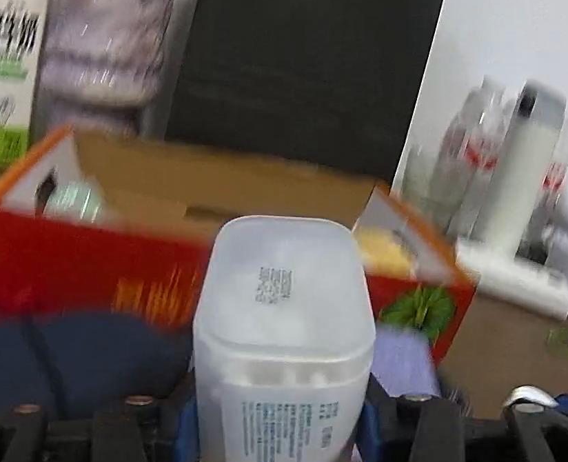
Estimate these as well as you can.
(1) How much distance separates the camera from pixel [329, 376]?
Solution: 10.4 centimeters, roughly.
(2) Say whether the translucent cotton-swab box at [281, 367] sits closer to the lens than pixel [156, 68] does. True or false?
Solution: true
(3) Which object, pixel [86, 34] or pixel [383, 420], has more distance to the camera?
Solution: Pixel [86, 34] is deeper.
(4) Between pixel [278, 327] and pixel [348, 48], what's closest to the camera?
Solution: Pixel [278, 327] is the nearer one.
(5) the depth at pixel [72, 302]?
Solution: Roughly 30.0 centimeters.
